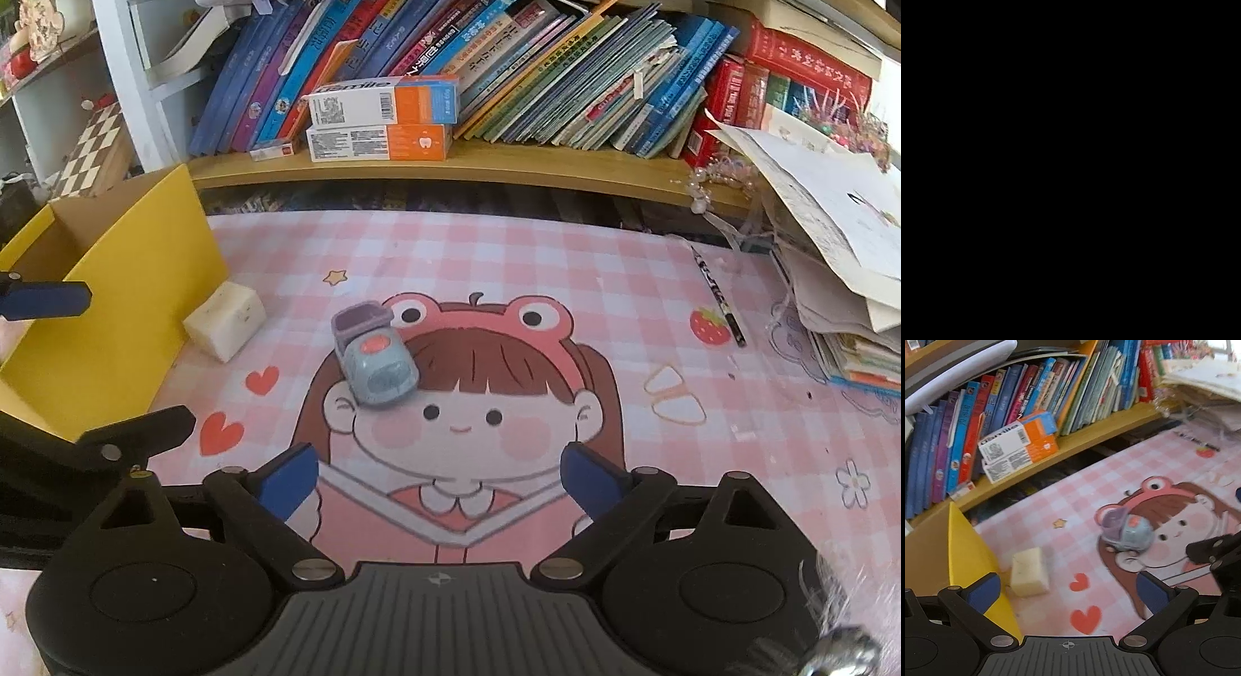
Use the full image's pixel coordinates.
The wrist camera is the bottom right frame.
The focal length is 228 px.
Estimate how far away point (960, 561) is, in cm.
19.6
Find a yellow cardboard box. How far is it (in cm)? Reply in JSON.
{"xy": [968, 550], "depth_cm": 23.3}
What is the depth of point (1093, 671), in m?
0.048
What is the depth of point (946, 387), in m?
0.289
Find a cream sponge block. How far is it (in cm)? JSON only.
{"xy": [1030, 576], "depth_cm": 25.9}
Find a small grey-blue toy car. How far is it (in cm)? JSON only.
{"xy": [1127, 533], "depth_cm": 25.4}
